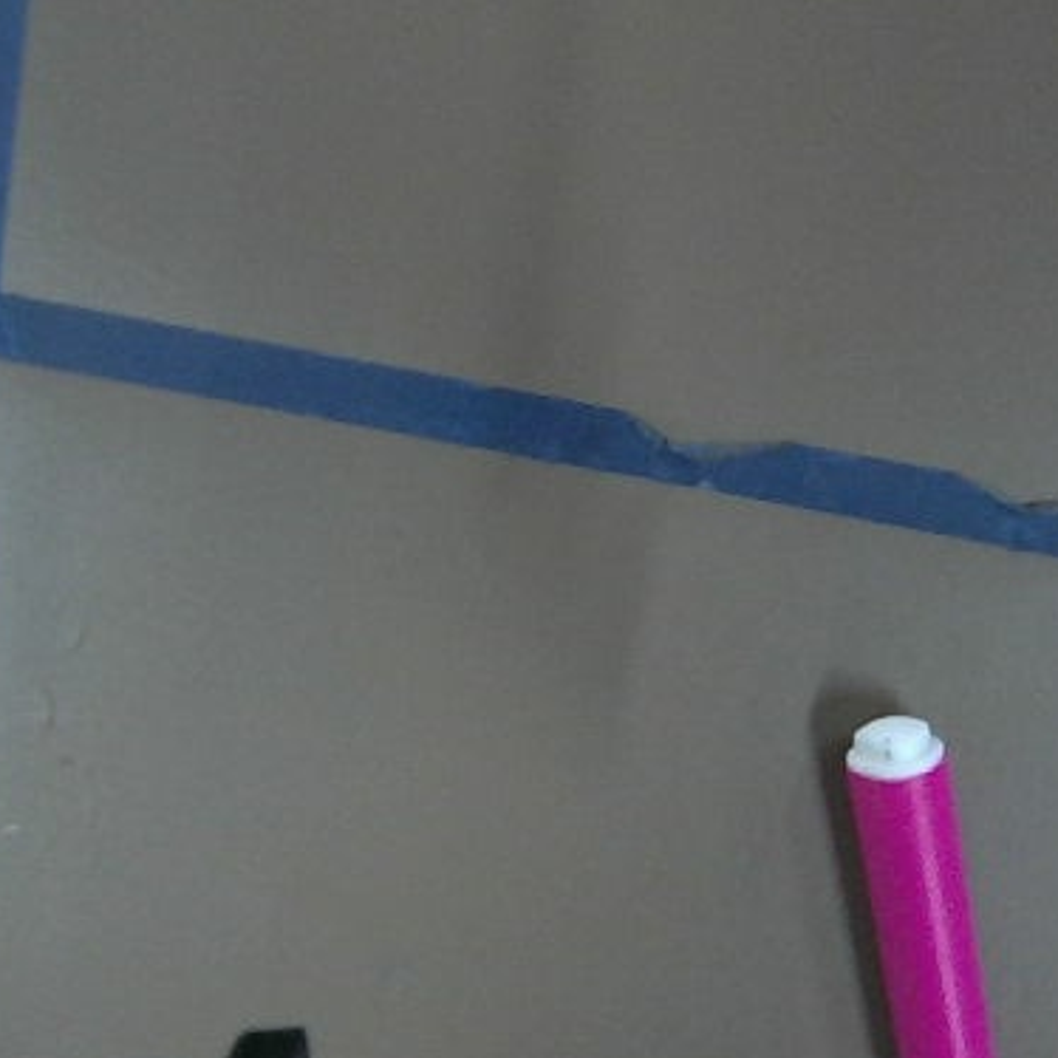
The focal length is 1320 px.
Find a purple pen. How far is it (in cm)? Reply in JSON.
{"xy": [898, 770], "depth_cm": 20.2}
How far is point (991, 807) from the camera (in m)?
0.217
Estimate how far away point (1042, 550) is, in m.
0.207
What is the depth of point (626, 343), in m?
0.200
